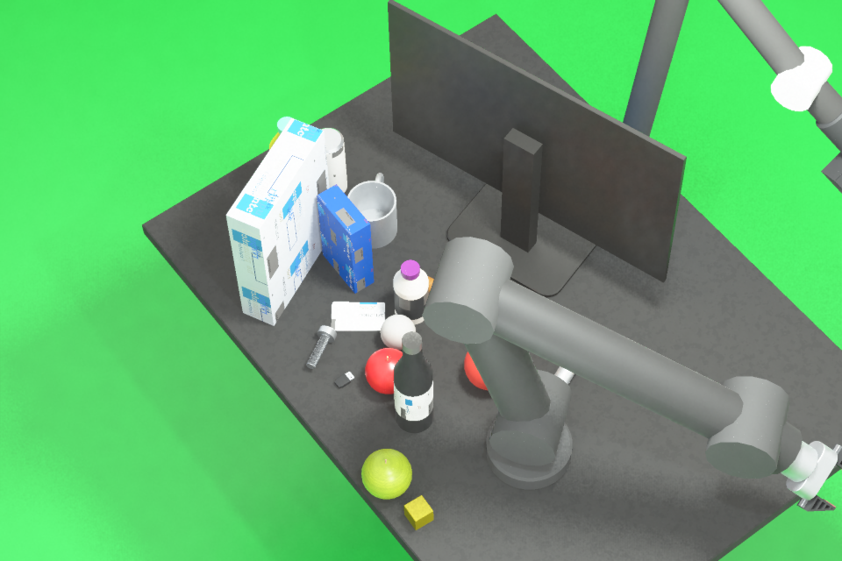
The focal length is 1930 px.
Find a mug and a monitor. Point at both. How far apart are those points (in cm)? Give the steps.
Mug: pixel (377, 209), depth ≈ 324.0 cm
Monitor: pixel (532, 158), depth ≈ 296.3 cm
Gap across the image ≈ 25.4 cm
Depth gap = 324.0 - 296.3 = 27.7 cm
Total distance = sqrt(gap across the image^2 + depth gap^2) = sqrt(25.4^2 + 27.7^2) = 37.6 cm
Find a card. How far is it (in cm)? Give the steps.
Pixel: (358, 316)
Edge pixels: (331, 316), (384, 316)
Apparent span = 384 - 331 = 53 px
Real span ≈ 8.5 cm
Distance from the camera = focal length * real span / apparent span = 1930 * 8.5 / 53 = 309.5 cm
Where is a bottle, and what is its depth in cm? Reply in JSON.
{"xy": [410, 291], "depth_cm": 304.4}
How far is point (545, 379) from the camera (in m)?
2.875
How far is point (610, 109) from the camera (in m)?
4.238
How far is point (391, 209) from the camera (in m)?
3.212
